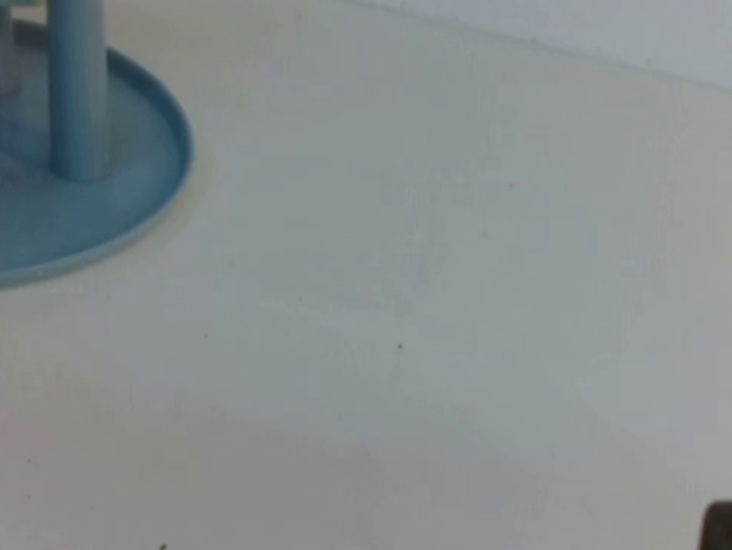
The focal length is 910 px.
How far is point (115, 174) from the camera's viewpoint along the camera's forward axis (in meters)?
0.393

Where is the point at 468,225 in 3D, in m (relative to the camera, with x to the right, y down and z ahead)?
(0.047, -0.022, 0.418)

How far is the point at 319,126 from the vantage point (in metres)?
0.459

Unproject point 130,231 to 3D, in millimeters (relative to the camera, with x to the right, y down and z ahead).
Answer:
(-90, -16, 359)

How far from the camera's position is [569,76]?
0.555 metres

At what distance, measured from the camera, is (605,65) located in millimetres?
575

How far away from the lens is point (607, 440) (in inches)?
13.03

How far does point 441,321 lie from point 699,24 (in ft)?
1.040

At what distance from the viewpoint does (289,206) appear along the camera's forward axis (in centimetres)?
40.4

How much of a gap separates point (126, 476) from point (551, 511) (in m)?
0.138

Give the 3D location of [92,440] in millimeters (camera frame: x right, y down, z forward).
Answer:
(-86, 52, 291)

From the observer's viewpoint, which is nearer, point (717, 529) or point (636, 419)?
point (717, 529)

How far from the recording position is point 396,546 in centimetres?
28.0

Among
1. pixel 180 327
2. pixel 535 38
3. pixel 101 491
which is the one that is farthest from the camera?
pixel 535 38

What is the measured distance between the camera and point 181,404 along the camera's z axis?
308 millimetres

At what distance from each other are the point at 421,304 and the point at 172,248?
0.102 metres

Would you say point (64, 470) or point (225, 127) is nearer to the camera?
point (64, 470)

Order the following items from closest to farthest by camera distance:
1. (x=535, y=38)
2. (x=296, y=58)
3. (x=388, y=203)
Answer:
(x=388, y=203) < (x=296, y=58) < (x=535, y=38)

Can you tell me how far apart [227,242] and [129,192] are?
0.047 m

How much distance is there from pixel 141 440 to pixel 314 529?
6.3 centimetres

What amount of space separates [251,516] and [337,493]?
0.094 feet

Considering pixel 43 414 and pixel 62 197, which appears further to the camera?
pixel 62 197

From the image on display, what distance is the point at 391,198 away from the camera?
42.2cm
